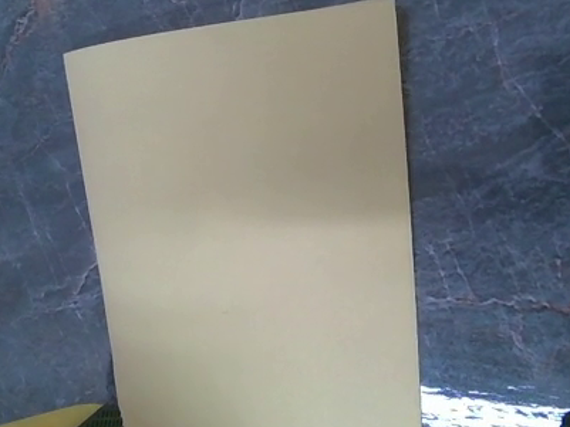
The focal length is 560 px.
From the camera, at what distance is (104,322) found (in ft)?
0.57

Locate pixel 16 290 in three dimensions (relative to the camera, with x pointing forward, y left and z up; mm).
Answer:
(192, 88, -26)

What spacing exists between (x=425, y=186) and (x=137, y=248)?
8.5cm

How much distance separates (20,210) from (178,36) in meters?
0.08

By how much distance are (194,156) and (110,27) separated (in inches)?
1.60

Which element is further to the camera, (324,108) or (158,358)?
(158,358)

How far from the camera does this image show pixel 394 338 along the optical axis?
125mm

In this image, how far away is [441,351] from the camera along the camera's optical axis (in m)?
0.12

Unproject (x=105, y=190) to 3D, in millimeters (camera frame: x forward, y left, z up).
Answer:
(161, 50, 6)

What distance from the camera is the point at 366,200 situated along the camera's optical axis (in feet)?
0.40

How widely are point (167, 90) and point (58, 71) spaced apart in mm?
39

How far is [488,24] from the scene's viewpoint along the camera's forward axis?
0.333 feet

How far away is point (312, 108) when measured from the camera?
12.3cm

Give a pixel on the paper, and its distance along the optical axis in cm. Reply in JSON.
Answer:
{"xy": [255, 256], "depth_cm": 13.9}

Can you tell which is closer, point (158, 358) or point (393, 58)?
point (393, 58)

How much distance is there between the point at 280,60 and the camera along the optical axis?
12.5 cm

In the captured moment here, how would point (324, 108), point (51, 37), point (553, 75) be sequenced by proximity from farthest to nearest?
1. point (51, 37)
2. point (324, 108)
3. point (553, 75)

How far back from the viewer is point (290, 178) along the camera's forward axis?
13.0 cm
